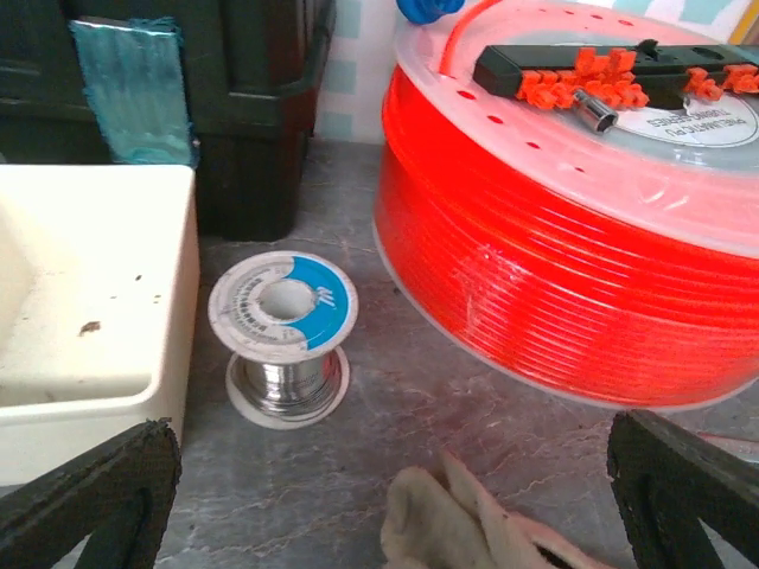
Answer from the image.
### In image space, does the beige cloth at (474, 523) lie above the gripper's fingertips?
no

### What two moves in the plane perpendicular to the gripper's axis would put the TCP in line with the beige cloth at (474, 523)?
3 cm to the right, 7 cm down

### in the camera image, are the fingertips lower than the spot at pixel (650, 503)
no

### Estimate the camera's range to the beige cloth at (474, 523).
16 cm

